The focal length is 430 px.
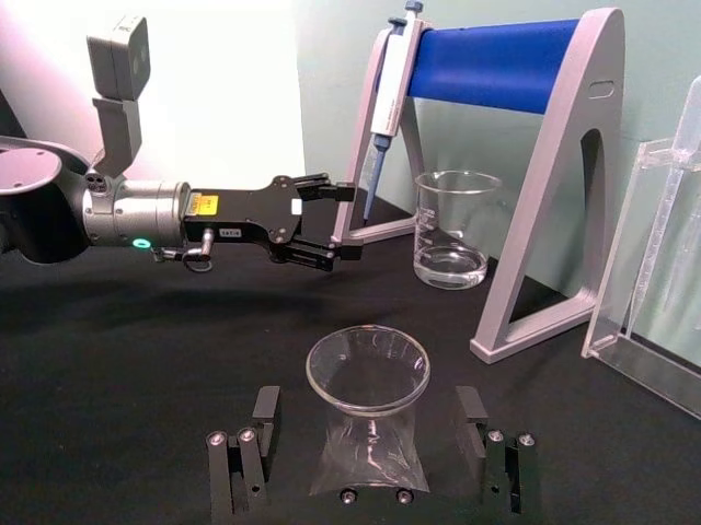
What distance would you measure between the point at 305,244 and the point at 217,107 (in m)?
0.77

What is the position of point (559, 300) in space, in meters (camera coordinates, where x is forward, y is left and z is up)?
(0.468, -0.231, -0.041)

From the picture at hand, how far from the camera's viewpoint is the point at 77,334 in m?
0.43

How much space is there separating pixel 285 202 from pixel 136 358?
0.20 meters

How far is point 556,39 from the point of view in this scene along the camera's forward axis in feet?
1.05

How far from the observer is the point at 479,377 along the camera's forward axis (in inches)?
14.06

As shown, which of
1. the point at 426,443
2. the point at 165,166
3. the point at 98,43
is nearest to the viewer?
the point at 98,43

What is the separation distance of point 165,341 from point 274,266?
176mm

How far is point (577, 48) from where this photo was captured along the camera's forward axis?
0.976ft

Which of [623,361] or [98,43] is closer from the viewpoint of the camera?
[98,43]

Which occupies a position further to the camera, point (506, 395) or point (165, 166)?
point (165, 166)

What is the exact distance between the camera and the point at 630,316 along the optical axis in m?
0.36

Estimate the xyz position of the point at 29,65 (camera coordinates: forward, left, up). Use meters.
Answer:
(0.835, 0.622, 0.387)

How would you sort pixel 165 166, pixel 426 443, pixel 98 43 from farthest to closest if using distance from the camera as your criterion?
1. pixel 165 166
2. pixel 426 443
3. pixel 98 43

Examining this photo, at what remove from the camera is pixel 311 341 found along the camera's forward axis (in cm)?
40.6

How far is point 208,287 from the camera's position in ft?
1.66

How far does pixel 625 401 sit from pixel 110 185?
0.43 metres

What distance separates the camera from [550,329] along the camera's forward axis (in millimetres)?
397

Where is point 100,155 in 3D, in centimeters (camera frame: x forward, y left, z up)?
(31.5, 18.2, 7.9)

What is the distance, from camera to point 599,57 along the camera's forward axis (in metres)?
0.30

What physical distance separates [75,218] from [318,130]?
2.351ft

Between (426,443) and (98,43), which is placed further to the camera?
(426,443)
